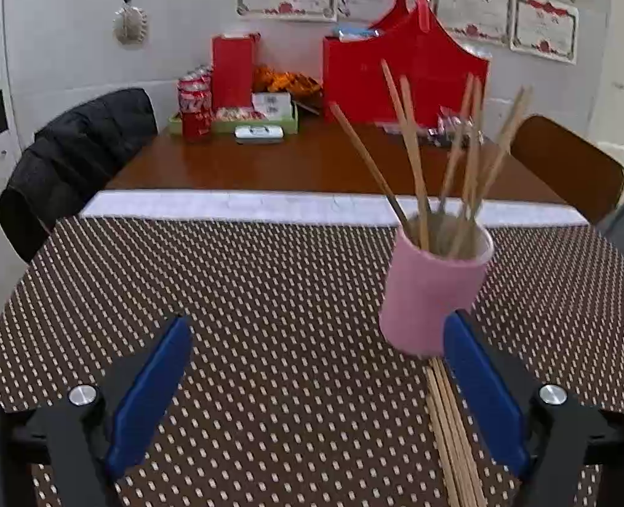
1. The pink cylindrical cup closer than 20 centimeters to the lens? (yes/no)
no
